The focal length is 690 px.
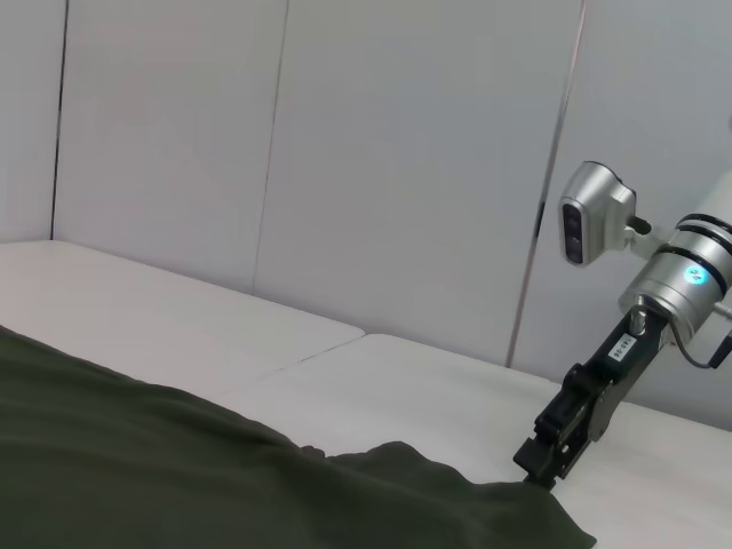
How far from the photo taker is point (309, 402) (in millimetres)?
652

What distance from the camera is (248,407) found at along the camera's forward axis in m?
0.62

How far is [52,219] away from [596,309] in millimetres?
870

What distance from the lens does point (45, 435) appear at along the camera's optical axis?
50.5 centimetres

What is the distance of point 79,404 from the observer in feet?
1.85

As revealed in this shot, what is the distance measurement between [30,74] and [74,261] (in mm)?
293

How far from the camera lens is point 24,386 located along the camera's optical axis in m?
0.58

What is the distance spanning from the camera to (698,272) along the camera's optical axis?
0.56 metres

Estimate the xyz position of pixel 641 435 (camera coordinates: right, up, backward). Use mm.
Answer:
(281, -156, -699)

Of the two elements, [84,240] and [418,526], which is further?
[84,240]

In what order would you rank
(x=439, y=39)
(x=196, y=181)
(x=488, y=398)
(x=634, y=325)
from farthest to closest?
(x=196, y=181)
(x=439, y=39)
(x=488, y=398)
(x=634, y=325)

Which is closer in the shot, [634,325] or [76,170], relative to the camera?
[634,325]

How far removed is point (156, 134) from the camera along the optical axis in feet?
3.49

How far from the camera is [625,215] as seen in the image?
1.958ft

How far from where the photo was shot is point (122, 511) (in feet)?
1.40

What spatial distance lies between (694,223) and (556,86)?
11.31 inches

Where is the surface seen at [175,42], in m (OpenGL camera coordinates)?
(-0.267, 0.345, -1.025)

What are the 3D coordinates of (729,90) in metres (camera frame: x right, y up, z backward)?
(0.385, 0.196, -0.732)

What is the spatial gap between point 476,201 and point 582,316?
18.6 centimetres

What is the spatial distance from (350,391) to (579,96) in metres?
0.42

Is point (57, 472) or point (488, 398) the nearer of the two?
point (57, 472)

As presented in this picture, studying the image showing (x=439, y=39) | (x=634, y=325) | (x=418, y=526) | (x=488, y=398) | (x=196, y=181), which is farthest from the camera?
(x=196, y=181)

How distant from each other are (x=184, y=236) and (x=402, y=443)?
0.62m
